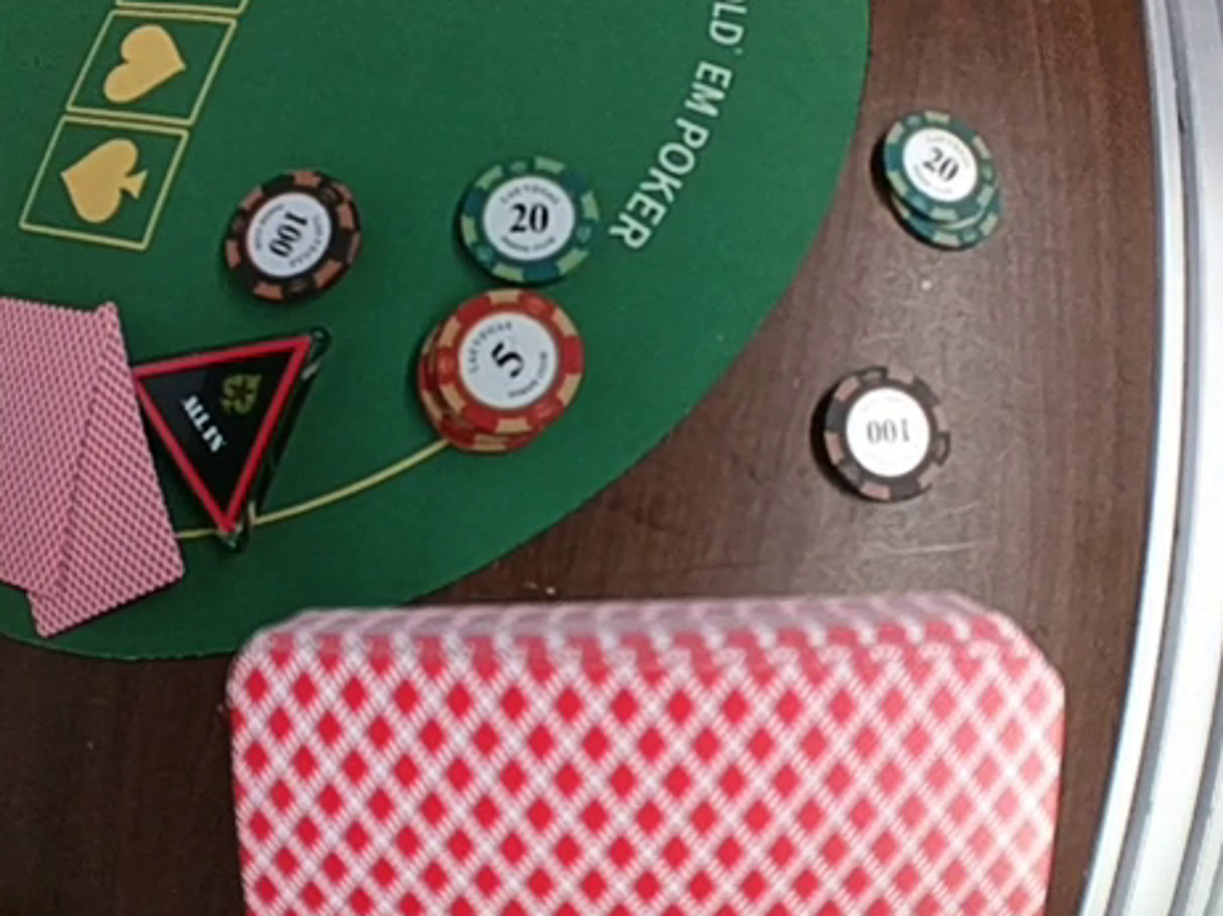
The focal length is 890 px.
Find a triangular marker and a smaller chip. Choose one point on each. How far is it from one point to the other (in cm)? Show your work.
Triangular marker: at (221, 409), depth ≈ 23.6 cm
Smaller chip: at (880, 427), depth ≈ 25.5 cm
Offset in the image plane ≈ 19.0 cm
Depth offset = 25.5 - 23.6 = 1.9 cm
Straight-line distance = √(offset in the image plane² + depth offset²) = √(19.0² + 1.9²) = 19.1 cm
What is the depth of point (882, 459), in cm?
25.3
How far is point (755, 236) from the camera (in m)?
0.262
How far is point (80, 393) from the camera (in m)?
0.236
